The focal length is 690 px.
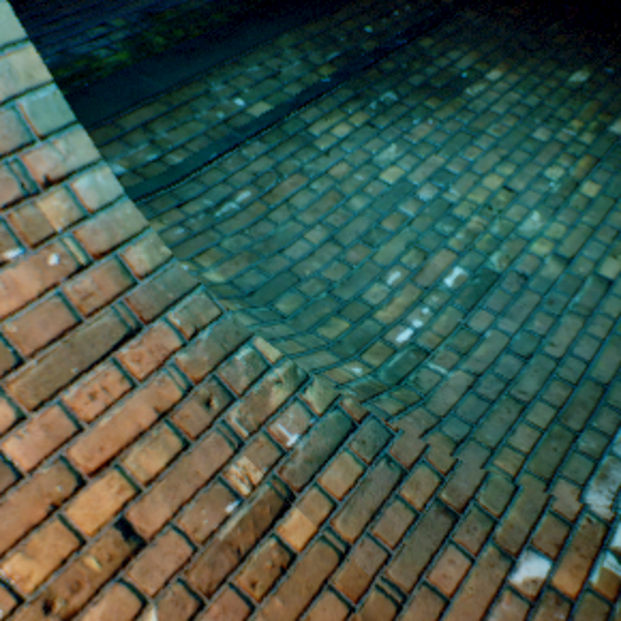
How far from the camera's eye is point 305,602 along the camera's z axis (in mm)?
1546

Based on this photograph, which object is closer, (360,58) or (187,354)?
(187,354)

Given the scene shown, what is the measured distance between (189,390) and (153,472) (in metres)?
0.22

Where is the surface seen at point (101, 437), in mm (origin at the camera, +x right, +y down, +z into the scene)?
(-457, 288, 1523)

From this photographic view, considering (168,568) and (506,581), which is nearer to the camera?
(168,568)

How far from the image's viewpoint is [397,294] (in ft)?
8.49

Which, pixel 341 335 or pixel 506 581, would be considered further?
pixel 341 335

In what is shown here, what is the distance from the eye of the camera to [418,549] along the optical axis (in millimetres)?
1707

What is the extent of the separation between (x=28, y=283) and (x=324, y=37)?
3.01m

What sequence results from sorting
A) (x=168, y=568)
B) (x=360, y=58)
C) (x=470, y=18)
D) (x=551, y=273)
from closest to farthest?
1. (x=168, y=568)
2. (x=551, y=273)
3. (x=360, y=58)
4. (x=470, y=18)

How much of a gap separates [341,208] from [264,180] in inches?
14.3

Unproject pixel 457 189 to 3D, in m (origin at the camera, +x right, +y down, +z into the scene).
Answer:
(0.67, -0.53, 3.11)

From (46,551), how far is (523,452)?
1371mm

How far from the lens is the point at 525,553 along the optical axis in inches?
69.6

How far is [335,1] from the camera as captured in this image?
4.38m

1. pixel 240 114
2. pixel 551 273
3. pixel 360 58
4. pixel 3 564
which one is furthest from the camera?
pixel 360 58

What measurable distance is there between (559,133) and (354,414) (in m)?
2.36

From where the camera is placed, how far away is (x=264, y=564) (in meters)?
1.56

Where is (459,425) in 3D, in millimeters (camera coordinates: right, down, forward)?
(471, 366, 2099)

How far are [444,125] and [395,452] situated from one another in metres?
2.15

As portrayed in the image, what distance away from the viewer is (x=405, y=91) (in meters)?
3.70

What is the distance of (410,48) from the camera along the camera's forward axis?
13.3ft

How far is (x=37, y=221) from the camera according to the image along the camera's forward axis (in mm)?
1572
